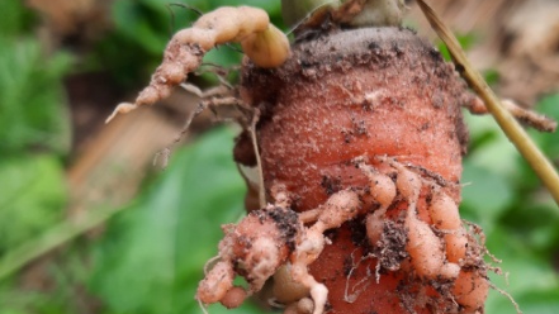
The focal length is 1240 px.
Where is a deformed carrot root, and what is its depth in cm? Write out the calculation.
Location: (208, 39)
Edge pixels: (108, 118), (270, 23)
Apparent size = √((270 - 108)² + (118 - 23)²) = 188 px
Physical size ≈ 3.4 cm
Depth = focal length · physical size / apparent size = 1240 · 3.4 / 188 = 22.4 cm
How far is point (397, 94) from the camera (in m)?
0.24
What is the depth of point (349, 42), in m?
0.24
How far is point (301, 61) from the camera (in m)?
0.24
